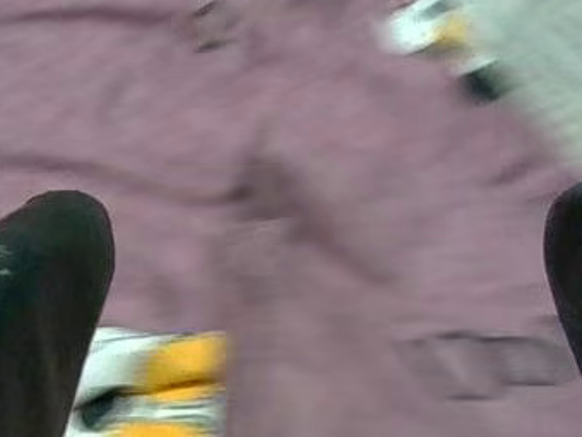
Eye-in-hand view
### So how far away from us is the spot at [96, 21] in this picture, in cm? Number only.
43.6

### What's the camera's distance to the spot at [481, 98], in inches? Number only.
15.8

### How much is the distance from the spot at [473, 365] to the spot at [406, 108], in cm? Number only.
19.5

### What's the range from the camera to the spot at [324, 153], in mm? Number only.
275

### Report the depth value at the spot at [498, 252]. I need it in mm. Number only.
270

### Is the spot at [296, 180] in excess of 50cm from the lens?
no

